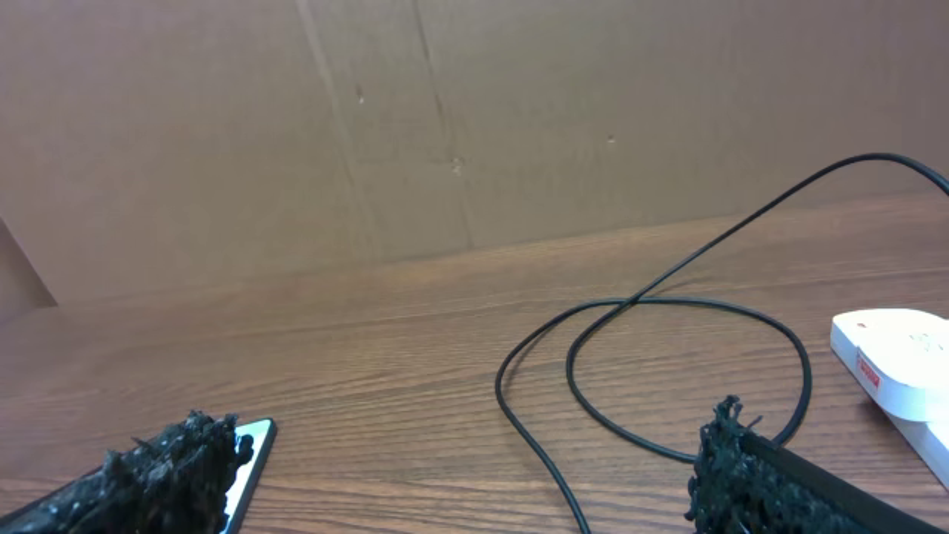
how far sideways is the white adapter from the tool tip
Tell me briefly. Something like 23.2 centimeters to the right.
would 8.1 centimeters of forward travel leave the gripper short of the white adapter yes
